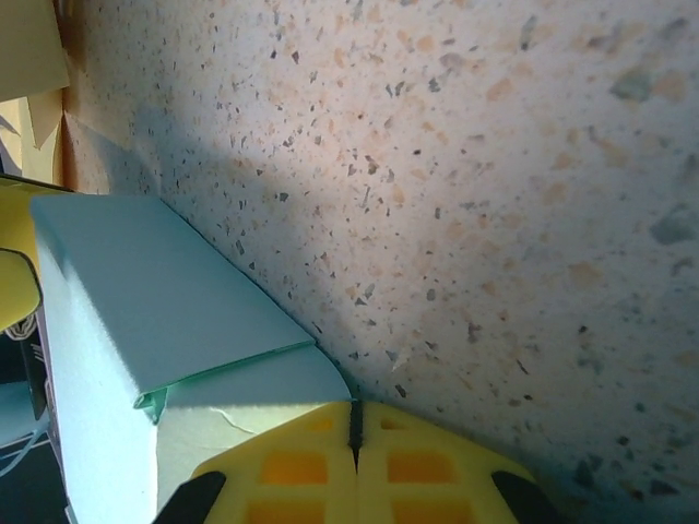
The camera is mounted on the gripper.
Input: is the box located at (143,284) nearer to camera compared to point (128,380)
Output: no
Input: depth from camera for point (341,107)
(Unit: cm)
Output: 8.4cm
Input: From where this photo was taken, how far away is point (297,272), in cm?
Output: 10.6cm
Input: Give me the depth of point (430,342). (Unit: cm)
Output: 7.9cm
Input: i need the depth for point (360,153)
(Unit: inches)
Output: 3.3in
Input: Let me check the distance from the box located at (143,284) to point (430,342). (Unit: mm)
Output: 75mm
